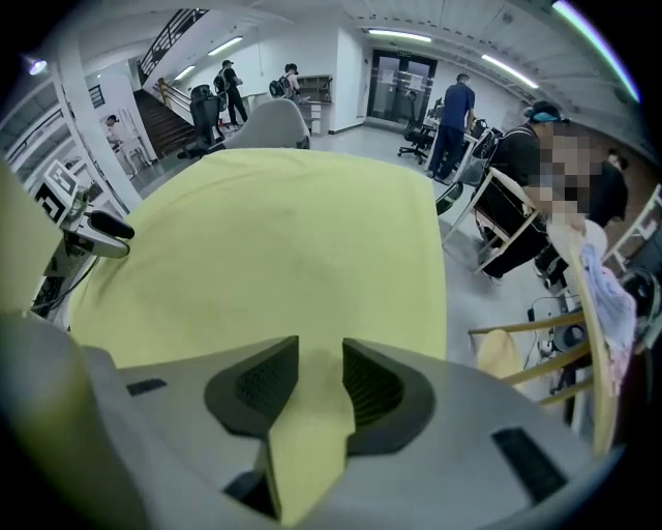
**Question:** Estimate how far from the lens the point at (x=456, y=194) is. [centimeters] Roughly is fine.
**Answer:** about 86 centimeters

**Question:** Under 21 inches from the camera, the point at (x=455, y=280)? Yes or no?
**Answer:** no

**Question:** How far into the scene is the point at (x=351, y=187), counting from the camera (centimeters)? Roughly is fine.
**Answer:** about 23 centimeters

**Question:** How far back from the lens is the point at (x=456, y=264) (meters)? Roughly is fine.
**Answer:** about 0.96 meters

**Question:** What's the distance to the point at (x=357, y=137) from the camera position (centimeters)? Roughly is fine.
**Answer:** about 283 centimeters

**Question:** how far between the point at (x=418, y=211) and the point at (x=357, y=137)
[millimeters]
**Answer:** about 3840 millimeters

